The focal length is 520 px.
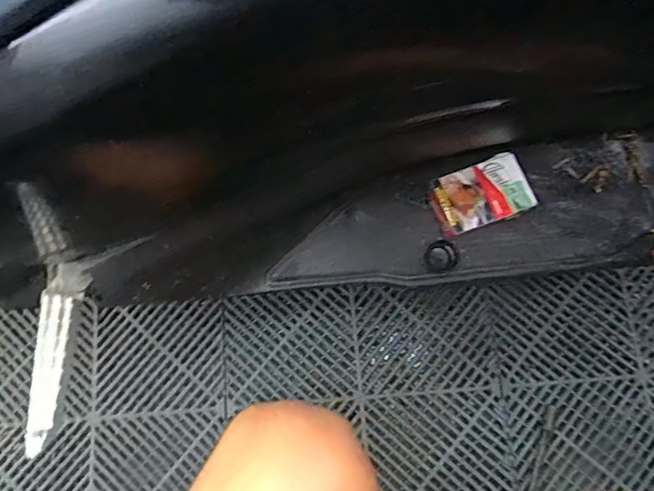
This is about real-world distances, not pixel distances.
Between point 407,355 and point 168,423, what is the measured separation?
14.35 inches

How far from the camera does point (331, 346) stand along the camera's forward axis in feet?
2.543

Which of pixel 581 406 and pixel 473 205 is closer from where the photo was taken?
pixel 473 205

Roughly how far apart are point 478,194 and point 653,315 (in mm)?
466

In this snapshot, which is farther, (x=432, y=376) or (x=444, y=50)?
(x=432, y=376)

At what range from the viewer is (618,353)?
0.755 m

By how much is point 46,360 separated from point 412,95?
0.612m

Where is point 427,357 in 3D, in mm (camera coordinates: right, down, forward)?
(148, 164, 764)

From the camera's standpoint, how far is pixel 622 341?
0.758 meters

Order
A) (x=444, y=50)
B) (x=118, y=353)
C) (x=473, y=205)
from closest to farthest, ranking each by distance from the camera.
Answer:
(x=473, y=205), (x=444, y=50), (x=118, y=353)

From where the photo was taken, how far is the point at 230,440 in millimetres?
312

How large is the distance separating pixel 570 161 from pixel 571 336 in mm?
333

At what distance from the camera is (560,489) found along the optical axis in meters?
0.711

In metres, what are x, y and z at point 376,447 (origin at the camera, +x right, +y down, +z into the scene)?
(0.070, 0.287, 0.738)

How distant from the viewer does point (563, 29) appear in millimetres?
407

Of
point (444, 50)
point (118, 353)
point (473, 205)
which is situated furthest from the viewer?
point (118, 353)

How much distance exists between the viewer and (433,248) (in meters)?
0.484

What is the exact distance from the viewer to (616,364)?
2.458ft

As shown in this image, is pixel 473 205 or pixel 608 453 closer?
pixel 473 205

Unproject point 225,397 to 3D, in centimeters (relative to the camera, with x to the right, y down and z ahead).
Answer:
(-14.9, 22.4, 76.4)

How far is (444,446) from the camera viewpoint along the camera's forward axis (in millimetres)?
729

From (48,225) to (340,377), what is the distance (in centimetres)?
51.6

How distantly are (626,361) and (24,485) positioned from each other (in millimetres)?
890
